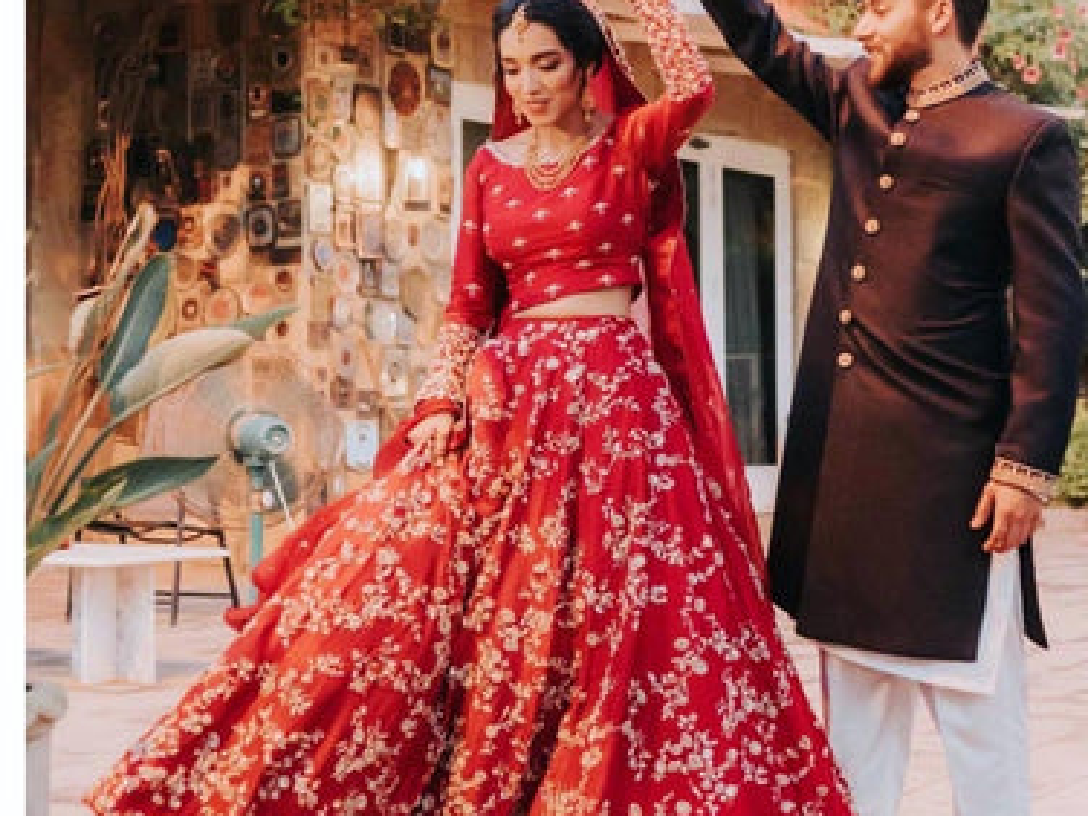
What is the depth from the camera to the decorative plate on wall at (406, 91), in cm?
850.8
